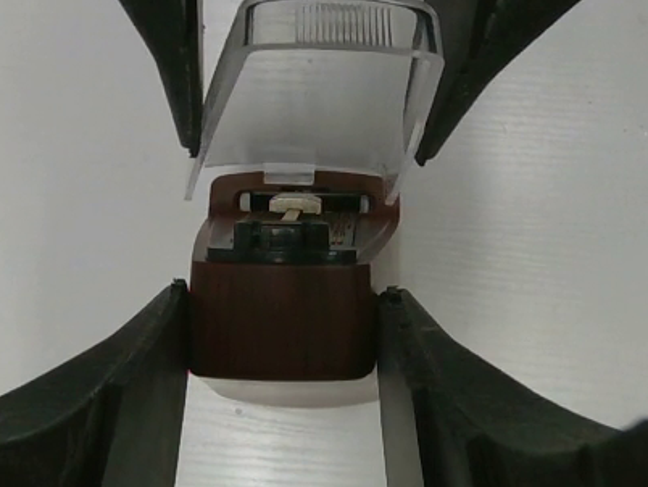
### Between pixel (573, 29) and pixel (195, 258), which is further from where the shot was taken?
Pixel (573, 29).

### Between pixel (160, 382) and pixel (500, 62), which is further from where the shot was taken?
Pixel (500, 62).

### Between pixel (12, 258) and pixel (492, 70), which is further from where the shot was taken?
Pixel (12, 258).

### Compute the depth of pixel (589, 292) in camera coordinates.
32.5 centimetres.

